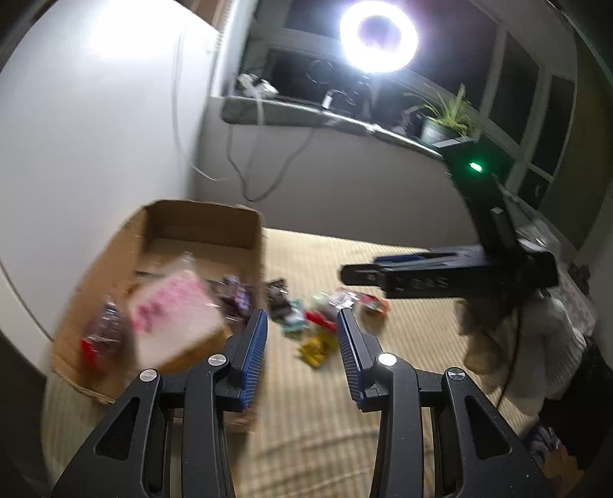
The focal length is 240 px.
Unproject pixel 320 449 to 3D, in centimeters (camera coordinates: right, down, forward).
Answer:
(1.6, 16.4, 14.7)

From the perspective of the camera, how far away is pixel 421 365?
23.8cm

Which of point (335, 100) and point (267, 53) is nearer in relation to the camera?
point (335, 100)

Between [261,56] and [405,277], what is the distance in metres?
1.422

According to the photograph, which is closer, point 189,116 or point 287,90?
point 189,116

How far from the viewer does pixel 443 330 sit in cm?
29.2

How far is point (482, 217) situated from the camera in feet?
0.372

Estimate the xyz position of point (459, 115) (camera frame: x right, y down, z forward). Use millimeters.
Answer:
(575, -505, 604)

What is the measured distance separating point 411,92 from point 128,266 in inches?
63.57

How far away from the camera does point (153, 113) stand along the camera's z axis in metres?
0.285

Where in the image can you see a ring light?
[377, 36]

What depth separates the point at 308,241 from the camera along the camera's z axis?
1.267 feet

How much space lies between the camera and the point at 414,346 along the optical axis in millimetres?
260

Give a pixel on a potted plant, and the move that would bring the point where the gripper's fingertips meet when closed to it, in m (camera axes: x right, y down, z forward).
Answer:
[444, 118], offset (0.506, -0.515, 0.489)

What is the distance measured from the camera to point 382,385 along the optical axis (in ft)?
0.226

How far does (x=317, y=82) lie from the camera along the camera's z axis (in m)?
1.127

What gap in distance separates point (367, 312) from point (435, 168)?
25.42 inches

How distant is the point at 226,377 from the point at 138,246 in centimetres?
26.4

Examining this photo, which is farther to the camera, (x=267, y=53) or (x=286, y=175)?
(x=267, y=53)
